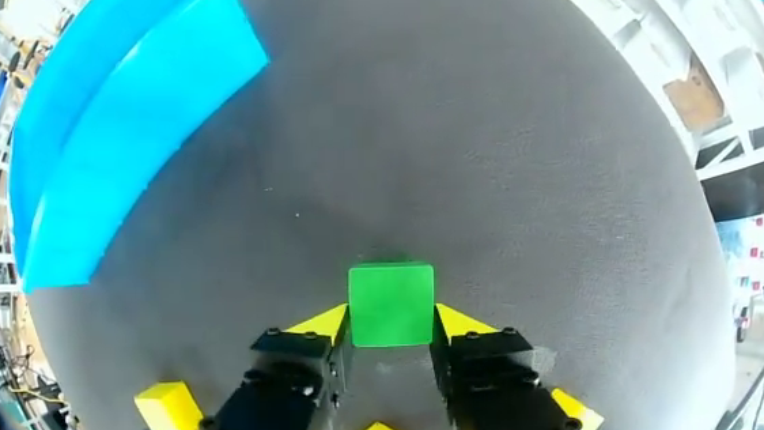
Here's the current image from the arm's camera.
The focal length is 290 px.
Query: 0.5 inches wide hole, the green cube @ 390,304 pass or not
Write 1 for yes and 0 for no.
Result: 0
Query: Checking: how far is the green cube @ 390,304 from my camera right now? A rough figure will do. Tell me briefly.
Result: 4 inches.
